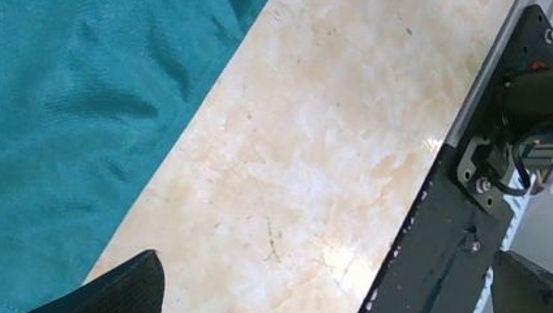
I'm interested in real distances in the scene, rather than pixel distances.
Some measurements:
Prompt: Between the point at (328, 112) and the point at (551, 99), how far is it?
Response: 19.2 centimeters

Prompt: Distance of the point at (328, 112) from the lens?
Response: 38.7 centimeters

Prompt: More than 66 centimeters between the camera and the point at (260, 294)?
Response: No

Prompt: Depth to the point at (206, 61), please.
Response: 33.5 centimeters

